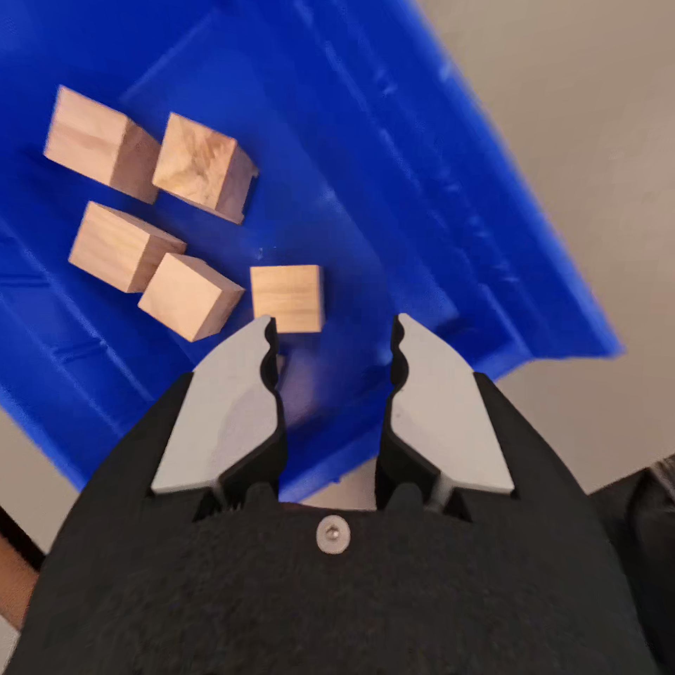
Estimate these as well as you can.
For this image, is the spot at (x=73, y=429) less than 210mm away from the camera? (Y/N) -> Y
please estimate depth for the spot at (x=71, y=296)
Answer in a sentence. -> It's 165mm away.
What's the distance from my viewpoint to the spot at (x=672, y=557)? Tell me briefly. -> Maybe 294mm.
The spot at (x=310, y=46) further away than the spot at (x=316, y=602)? (Y/N) -> Y
Can you tell how far the spot at (x=319, y=405) is from the camera? Tell me briefly. -> Depth: 220mm.
What's the depth to the spot at (x=147, y=243)? Tell me briefly. -> Around 166mm.
